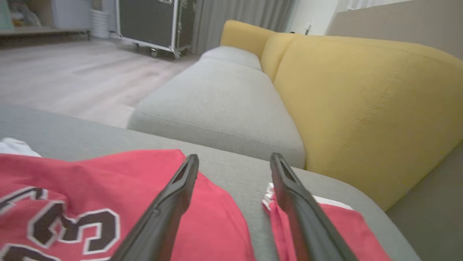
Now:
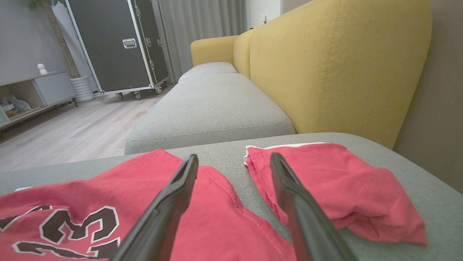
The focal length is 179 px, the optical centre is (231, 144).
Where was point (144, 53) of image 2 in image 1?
[176, 12]
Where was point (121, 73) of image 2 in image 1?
[145, 24]
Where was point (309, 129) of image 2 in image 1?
[320, 167]
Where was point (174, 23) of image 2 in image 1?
out of view
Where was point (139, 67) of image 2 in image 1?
[166, 25]
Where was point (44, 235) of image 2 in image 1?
[33, 234]
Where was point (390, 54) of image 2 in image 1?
[429, 131]
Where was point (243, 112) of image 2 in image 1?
[263, 124]
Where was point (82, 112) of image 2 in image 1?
[92, 49]
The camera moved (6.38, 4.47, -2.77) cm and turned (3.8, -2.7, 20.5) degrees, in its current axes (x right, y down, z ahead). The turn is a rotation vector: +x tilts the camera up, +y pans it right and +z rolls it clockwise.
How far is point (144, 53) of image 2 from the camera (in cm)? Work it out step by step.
Same point in image 1: (176, 12)
Lens distortion: small
With the camera's turn undone = (176, 12) rotated by (-3.8, 2.7, -20.5) degrees = (149, 56)
Shift in x = 149 - 144 = 5 px, too small to triangulate
Estimated depth ≈ 213.7 cm
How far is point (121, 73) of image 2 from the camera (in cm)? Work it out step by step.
Same point in image 1: (145, 24)
Lens distortion: small
With the camera's turn undone = (145, 24) rotated by (-3.8, 2.7, -20.5) degrees = (126, 76)
Shift in x = 126 - 121 = 5 px, too small to triangulate
Estimated depth ≈ 221.1 cm
